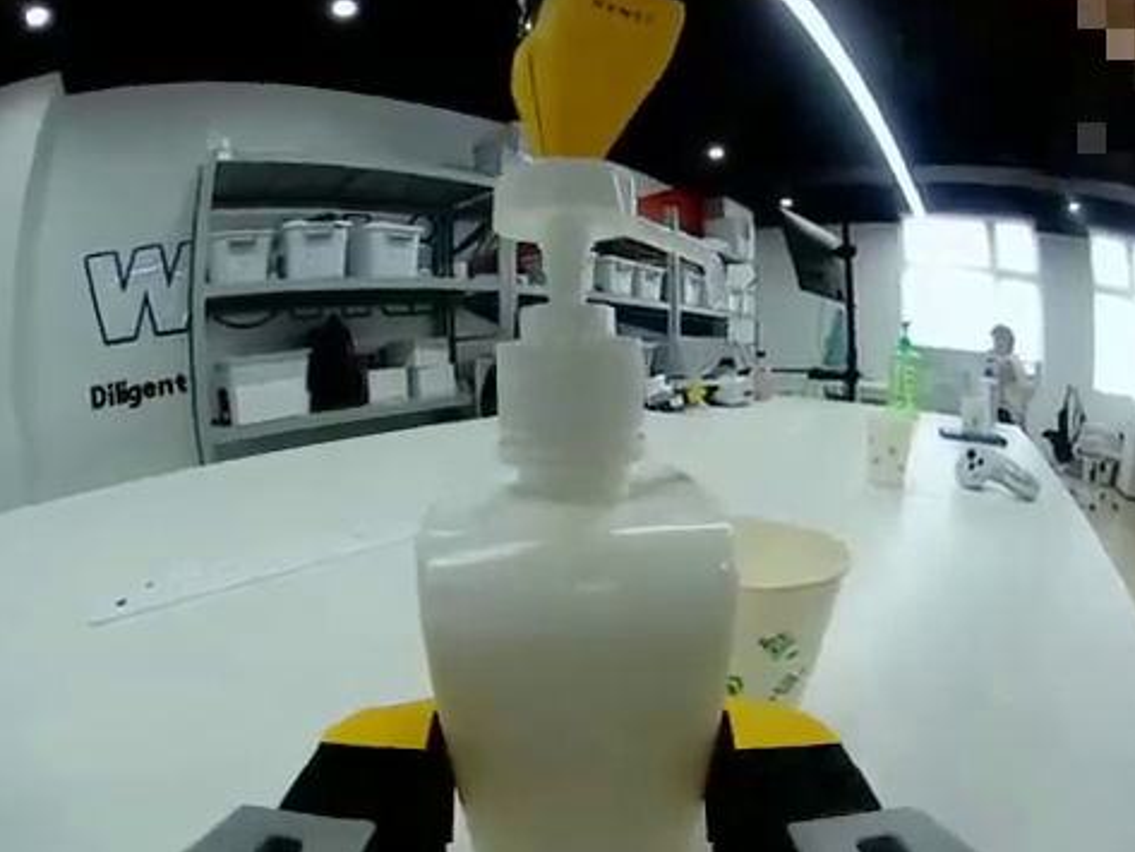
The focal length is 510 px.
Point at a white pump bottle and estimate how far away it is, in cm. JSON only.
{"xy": [579, 582], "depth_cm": 7.9}
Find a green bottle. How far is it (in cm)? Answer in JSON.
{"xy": [903, 358], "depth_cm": 112.8}
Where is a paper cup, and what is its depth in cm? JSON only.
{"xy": [793, 570], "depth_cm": 19.0}
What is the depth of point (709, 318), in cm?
414.6
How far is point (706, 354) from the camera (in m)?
2.552
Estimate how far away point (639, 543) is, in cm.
8.2
